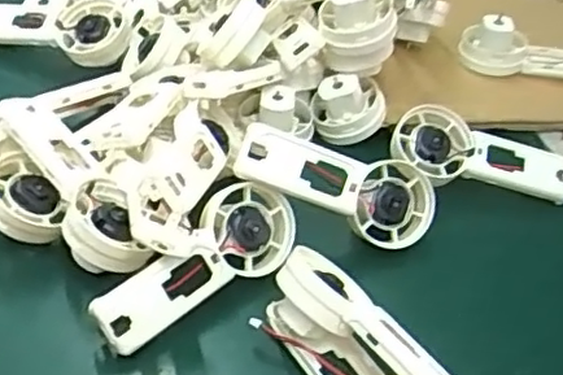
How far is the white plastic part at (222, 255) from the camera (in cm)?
31.6
